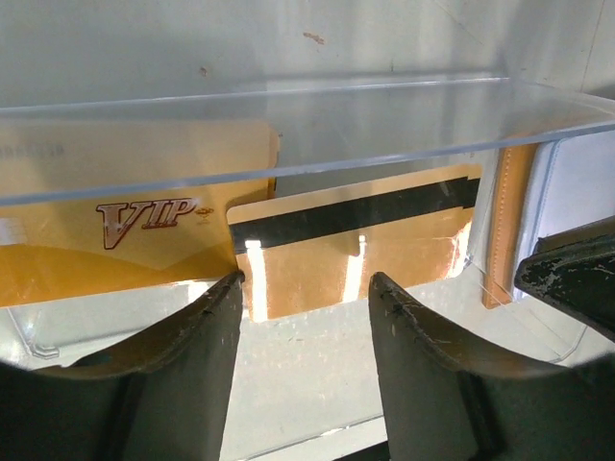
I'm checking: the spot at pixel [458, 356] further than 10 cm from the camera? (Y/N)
N.
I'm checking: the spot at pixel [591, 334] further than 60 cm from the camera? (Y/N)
N.
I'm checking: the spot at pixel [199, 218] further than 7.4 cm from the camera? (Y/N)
Y.
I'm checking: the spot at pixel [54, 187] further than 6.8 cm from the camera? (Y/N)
Y.
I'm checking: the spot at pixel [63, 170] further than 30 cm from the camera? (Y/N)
N.
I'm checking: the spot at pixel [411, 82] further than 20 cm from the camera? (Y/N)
N.
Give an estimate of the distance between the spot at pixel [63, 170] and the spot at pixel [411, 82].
About 11.6 cm.
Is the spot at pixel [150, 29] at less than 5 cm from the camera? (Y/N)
N.
